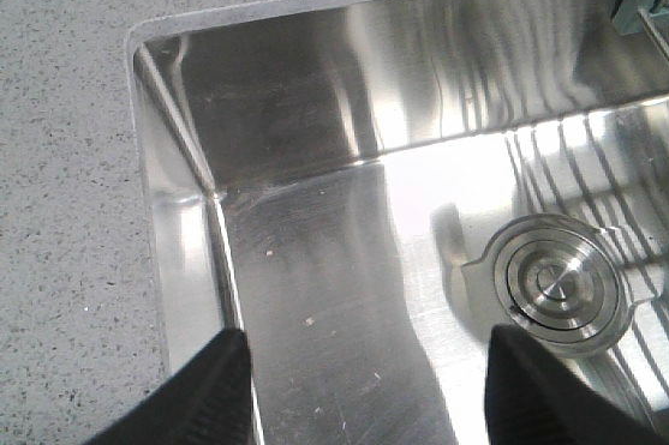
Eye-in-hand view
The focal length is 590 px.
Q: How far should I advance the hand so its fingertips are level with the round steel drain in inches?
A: Approx. 14.4 in
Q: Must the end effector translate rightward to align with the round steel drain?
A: Yes
